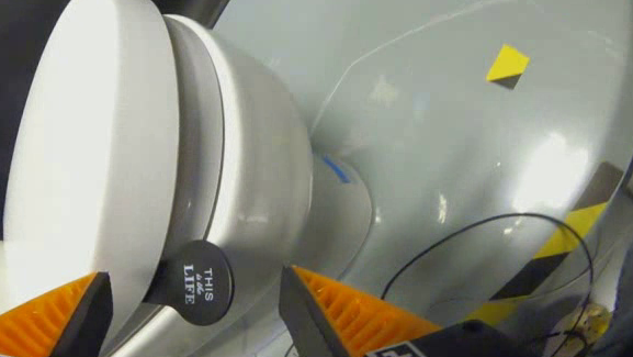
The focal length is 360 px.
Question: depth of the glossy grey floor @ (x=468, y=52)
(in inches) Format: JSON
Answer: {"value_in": 17.4}

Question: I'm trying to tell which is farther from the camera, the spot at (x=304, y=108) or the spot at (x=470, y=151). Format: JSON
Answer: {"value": "spot at (x=304, y=108)"}

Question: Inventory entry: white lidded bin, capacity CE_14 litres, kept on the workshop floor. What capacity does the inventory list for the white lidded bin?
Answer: The inventory lists its capacity as CE_14 litres.

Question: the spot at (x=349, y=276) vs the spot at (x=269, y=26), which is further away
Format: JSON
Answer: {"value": "spot at (x=269, y=26)"}

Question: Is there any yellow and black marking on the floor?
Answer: Yes, there is yellow and black marking on the floor.

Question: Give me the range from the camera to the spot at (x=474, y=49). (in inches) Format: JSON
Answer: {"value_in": 17.2}

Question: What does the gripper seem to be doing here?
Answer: It seems to be reaching for the round tab on the rim of a pale, rounded container.

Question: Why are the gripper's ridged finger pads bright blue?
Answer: The ridged finger pads are actually orange, not blue.

